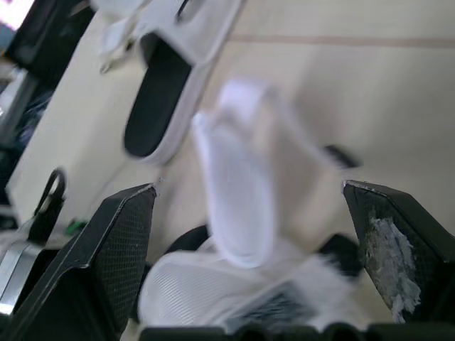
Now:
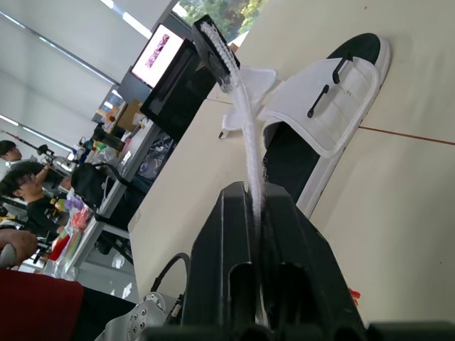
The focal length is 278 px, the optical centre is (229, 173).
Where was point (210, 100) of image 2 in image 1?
[89, 36]
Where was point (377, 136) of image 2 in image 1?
[242, 43]
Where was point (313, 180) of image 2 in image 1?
[190, 87]
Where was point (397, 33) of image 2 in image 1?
out of view
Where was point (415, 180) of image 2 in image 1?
[270, 73]
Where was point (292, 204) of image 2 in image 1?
on the gripper
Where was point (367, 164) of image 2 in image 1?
[235, 68]
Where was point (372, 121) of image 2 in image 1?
[238, 31]
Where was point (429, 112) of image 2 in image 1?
[280, 16]
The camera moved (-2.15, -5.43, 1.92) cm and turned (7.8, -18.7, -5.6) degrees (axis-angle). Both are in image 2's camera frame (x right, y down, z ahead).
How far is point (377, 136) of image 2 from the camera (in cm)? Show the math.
In image 1: (242, 43)
Lens distortion: small
With the camera's turn undone = (242, 43) rotated by (-7.8, 18.7, 5.6) degrees = (346, 85)
Shift in y = 85 - 136 = -51 px
Pixels from centre = 85 - 173 = -88 px
Depth = (focal length × move down - pixels from centre × move ahead) / shift = (278 × (-5.43) - (-88) × 1.92) / (-51) = (-1509.54 - (-168.96)) / (-51) = -1340.58 / (-51) = 26.3 cm
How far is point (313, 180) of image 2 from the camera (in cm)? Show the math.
In image 1: (190, 87)
Lens distortion: small
With the camera's turn undone = (190, 87) rotated by (-7.8, 18.7, 5.6) degrees = (288, 128)
Shift in y = 128 - 180 = -52 px
Pixels from centre = 128 - 173 = -45 px
Depth = (focal length × move down - pixels from centre × move ahead) / shift = (278 × (-5.43) - (-45) × 1.92) / (-52) = (-1509.54 - (-86.4)) / (-52) = -1423.14 / (-52) = 27.4 cm
